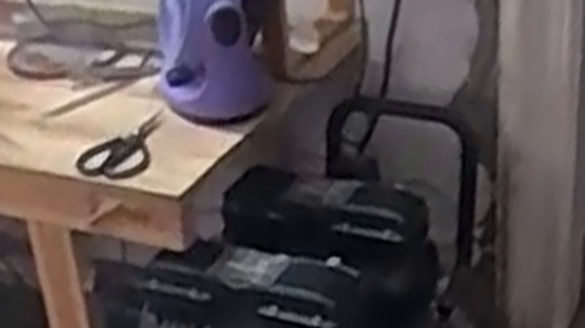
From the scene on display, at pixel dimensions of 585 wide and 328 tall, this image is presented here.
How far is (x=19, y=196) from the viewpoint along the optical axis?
62.04 inches

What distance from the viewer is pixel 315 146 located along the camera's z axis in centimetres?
201.1

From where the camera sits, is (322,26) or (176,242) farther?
(322,26)

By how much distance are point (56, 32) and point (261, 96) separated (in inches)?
19.20

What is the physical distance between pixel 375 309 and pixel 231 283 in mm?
248

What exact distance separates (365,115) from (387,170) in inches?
6.55

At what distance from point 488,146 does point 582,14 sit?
0.247 m

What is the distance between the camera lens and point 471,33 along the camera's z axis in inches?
72.51

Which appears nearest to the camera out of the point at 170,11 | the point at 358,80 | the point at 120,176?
the point at 120,176

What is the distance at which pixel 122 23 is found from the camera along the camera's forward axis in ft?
6.344

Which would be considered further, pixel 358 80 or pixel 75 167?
pixel 358 80

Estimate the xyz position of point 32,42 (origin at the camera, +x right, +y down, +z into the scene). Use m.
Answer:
(-0.422, -0.198, 1.931)

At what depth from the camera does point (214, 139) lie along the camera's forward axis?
1531mm

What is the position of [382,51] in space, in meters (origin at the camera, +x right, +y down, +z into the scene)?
(0.144, -0.180, 1.951)

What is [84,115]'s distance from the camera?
168.3cm

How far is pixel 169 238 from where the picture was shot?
1.500 meters

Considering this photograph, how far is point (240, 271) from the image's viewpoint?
1.493 m

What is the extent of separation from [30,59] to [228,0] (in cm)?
49.2

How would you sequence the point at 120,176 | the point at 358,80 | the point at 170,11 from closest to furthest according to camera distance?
1. the point at 120,176
2. the point at 170,11
3. the point at 358,80

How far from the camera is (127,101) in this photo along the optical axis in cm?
171.6

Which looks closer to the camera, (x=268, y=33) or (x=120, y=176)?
(x=120, y=176)

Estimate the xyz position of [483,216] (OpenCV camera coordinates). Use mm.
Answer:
(311, 86, 1993)

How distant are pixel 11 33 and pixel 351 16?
0.573m
